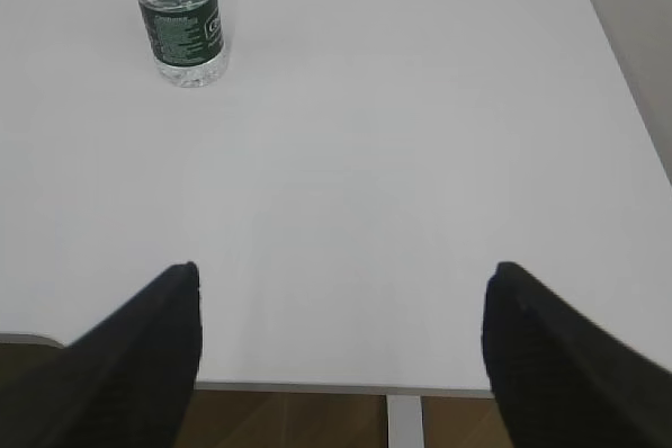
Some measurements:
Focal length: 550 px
> Left or right: which way must the jaws travel to line up with the label located at x=187, y=39?
Options: right | left
left
> With 50 cm more along my pointing direction, would I still be short of the label located at x=187, y=39?
Options: No | Yes
No
